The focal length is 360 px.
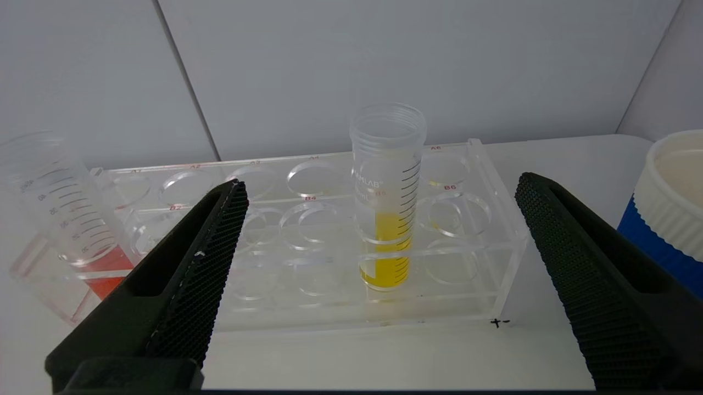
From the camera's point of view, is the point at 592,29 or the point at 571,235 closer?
the point at 571,235

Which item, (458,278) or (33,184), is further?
(458,278)

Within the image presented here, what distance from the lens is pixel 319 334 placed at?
20.4 cm

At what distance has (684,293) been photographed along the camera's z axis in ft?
0.242

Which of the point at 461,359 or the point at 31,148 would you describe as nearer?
the point at 31,148

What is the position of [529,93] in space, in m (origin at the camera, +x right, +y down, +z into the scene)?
(0.158, -0.098, 0.320)

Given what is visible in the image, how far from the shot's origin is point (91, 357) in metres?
0.063

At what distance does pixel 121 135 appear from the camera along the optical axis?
0.329 m

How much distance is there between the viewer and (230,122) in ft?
1.067

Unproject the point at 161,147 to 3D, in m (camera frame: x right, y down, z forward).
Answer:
(-0.184, -0.052, 0.339)

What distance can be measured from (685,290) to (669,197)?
94mm

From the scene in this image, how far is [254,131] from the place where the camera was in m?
0.333

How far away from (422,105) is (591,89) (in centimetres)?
15.4

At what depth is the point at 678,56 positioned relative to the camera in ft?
0.941

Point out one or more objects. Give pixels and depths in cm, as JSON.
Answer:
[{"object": "red tube", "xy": [82, 230], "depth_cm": 17.4}, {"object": "yellow tube", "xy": [388, 220], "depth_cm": 15.5}]

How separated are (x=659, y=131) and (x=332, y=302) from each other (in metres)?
0.321

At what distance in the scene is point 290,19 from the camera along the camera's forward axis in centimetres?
27.0

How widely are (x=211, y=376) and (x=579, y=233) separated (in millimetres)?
188
